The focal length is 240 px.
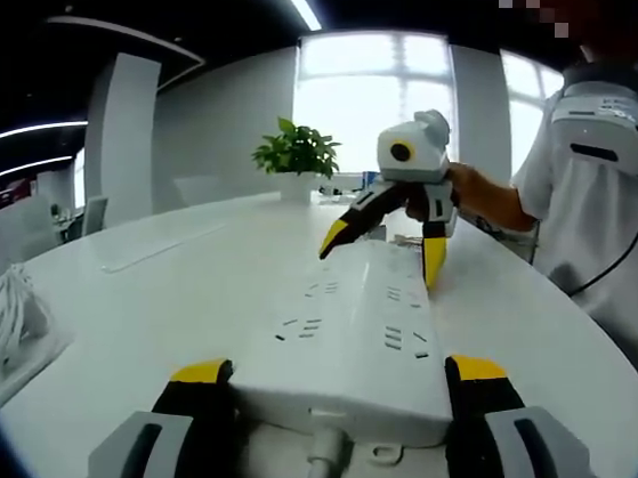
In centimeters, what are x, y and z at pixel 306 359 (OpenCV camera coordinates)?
(-0.5, 4.5, 8.2)

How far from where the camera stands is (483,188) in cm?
29.2

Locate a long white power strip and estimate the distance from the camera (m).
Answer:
[356, 327], 0.100 m

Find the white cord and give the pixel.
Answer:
[316, 477]

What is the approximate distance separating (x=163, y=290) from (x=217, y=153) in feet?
9.563

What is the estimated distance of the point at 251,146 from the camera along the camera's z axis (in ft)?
8.404

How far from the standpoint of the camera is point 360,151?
2425 millimetres

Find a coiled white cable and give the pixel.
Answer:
[2,317]

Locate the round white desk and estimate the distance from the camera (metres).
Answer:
(174, 296), 0.185 metres

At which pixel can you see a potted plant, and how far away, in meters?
[292, 153], 0.943 meters

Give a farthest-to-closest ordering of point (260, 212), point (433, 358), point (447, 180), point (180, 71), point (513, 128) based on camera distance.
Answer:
point (180, 71) > point (513, 128) > point (260, 212) > point (447, 180) > point (433, 358)

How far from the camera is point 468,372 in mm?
72

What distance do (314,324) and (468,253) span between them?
0.300 meters

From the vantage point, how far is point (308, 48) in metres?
2.193

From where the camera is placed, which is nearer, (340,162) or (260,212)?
(260,212)

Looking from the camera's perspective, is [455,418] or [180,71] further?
[180,71]

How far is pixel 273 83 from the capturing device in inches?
91.94

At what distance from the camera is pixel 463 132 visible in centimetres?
198.5

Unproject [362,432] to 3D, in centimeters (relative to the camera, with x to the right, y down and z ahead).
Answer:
(1.4, 6.6, 6.2)

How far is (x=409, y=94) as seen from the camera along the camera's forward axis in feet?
6.890

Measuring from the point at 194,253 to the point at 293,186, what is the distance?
28.77 inches

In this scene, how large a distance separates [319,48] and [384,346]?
306.7 centimetres
